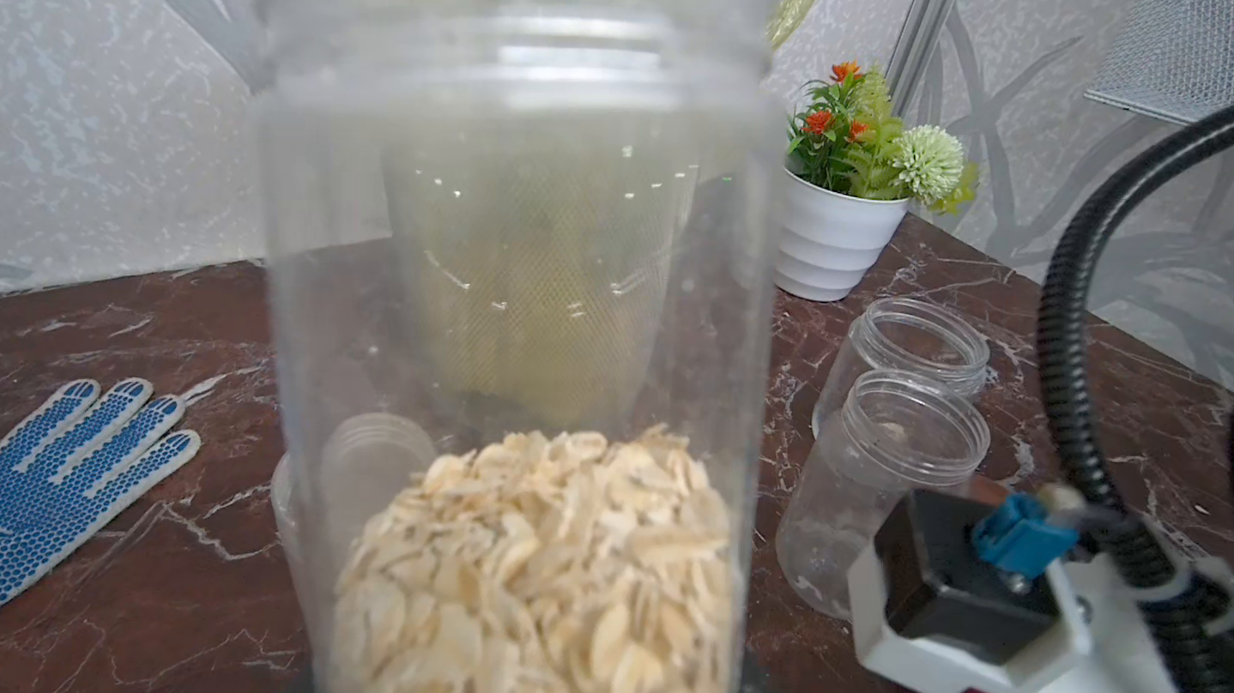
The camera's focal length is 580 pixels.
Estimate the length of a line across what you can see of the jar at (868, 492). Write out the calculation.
Actual span ≈ 13.9 cm
Edge pixels: (795, 589), (948, 389)
Span in the image = √((948 - 795)² + (589 - 389)²) = 252 px
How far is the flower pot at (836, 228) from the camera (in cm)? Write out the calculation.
Actual span ≈ 11.1 cm
Edge pixels: (820, 300), (846, 194)
Span in the image = √((846 - 820)² + (300 - 194)²) = 109 px
Depth = focal length × actual span / span in the image = 580 × 11.1 / 109 = 59.1 cm
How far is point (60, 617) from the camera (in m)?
0.30
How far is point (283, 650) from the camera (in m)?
0.30
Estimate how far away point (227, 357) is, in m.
0.47
